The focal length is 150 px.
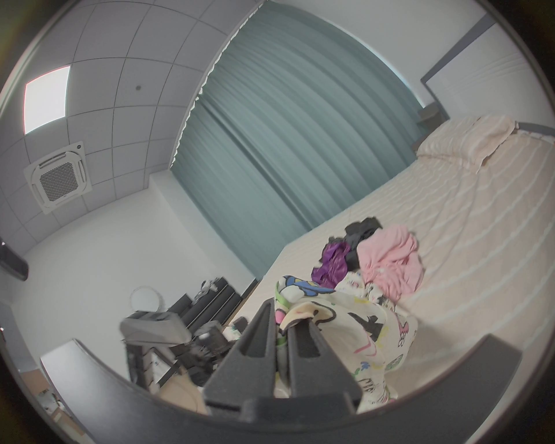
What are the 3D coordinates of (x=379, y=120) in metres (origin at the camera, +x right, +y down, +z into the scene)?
(0.939, -0.936, 1.035)

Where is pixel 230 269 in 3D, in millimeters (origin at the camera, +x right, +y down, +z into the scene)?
(-823, 836, 2523)

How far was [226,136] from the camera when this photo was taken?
5.768 ft

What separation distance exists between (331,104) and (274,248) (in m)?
1.93

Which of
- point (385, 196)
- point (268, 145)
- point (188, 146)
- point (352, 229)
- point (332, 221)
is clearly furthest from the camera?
point (188, 146)

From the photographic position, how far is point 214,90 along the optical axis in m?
1.52

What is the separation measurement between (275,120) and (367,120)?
0.94 metres

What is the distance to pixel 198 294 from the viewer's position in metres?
2.08

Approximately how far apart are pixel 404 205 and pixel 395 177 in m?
0.51

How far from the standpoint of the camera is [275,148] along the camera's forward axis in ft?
5.17

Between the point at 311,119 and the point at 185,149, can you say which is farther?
the point at 185,149

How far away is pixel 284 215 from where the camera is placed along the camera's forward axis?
6.219ft

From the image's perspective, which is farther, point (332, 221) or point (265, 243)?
point (265, 243)

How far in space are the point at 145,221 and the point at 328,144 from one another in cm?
313.2

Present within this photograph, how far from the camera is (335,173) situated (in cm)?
142.9

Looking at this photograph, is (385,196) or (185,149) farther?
(185,149)

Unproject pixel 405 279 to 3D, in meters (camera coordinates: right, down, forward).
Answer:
(0.339, 0.149, 0.304)

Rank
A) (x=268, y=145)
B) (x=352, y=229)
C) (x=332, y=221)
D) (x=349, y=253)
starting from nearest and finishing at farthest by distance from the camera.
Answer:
1. (x=349, y=253)
2. (x=352, y=229)
3. (x=332, y=221)
4. (x=268, y=145)

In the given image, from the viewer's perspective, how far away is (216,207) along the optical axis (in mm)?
2413

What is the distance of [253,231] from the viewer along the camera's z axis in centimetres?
226.3

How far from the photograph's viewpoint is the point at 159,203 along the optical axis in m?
2.41

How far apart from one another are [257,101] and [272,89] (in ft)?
0.72

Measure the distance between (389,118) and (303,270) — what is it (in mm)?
1515
